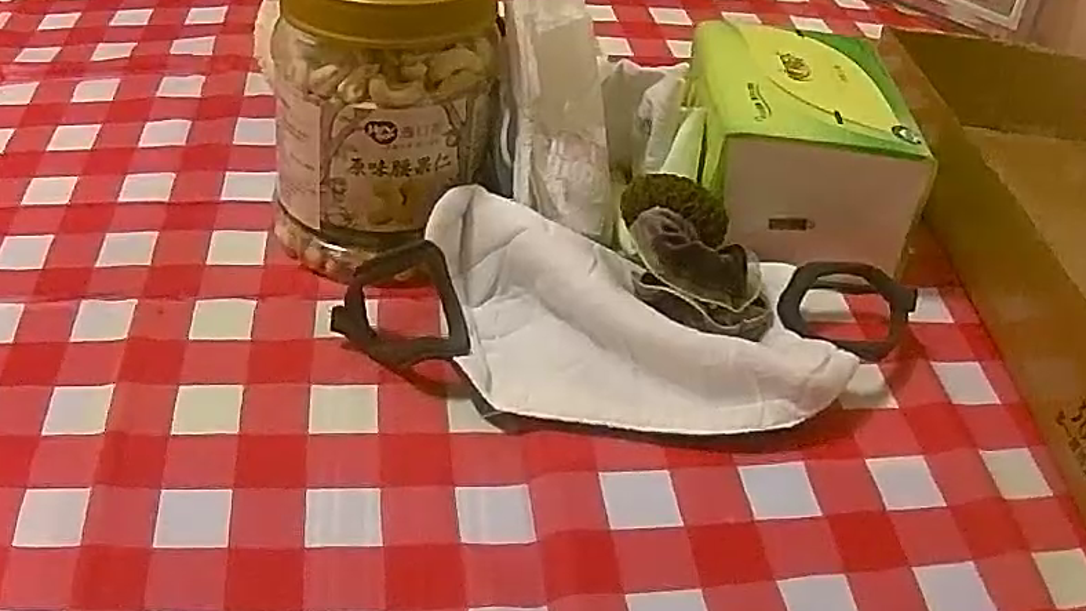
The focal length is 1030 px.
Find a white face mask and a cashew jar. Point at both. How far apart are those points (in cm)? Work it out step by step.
White face mask: pixel (613, 317), depth: about 41.8 cm
Cashew jar: pixel (389, 97), depth: about 39.9 cm
Gap across the image: about 12.8 cm
Depth gap = 41.8 - 39.9 = 1.9 cm
Straight-line distance = sqrt(gap across the image^2 + depth gap^2) = sqrt(12.8^2 + 1.9^2) = 12.9 cm
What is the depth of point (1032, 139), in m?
0.638
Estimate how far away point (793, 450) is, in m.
0.412
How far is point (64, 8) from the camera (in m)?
0.636
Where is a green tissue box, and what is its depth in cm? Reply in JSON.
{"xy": [806, 131], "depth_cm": 43.3}
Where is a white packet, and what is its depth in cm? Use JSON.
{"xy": [558, 111], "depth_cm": 44.1}
